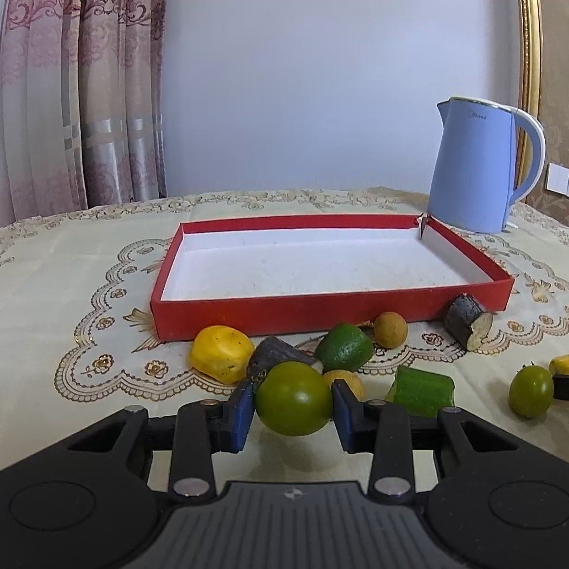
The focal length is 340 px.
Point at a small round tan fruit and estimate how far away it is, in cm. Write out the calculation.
Location: (390, 330)
Endpoints: (388, 311), (392, 349)
Size in pixels = √((392 − 388)² + (349 − 311)²) = 38 px
Actual size ≈ 2.8 cm
Distance = focal length × actual size / size in pixels = 340 × 2.8 / 38 = 25.1 cm
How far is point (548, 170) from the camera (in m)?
0.790
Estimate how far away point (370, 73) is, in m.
0.927
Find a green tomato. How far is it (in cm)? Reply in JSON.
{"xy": [293, 398], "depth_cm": 13.1}
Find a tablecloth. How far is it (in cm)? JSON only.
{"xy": [44, 292], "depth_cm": 29.9}
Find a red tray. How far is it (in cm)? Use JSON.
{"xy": [328, 315], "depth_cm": 24.8}
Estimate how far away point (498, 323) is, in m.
0.282
